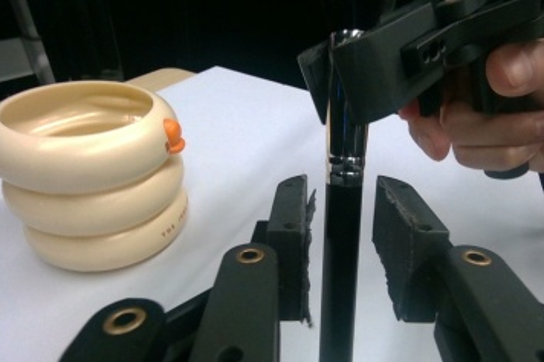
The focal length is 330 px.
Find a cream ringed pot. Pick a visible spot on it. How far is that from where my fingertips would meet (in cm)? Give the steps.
Where the fingertips would meet: at (341, 205), depth ≈ 11.4 cm
Cream ringed pot: at (87, 142), depth ≈ 17.1 cm
Forward = object depth − fingertip depth = 17.1 − 11.4 = 5.7 cm
Right of the fingertips ≈ -12.7 cm
Down from the fingertips ≈ -2.9 cm
Total distance = √(forward² + right² + down²) = √(5.7² + (-12.7)² + (-2.9)²) = 14.2 cm
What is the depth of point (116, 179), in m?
0.184
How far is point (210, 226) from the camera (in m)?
0.268
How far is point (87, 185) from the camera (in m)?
0.177
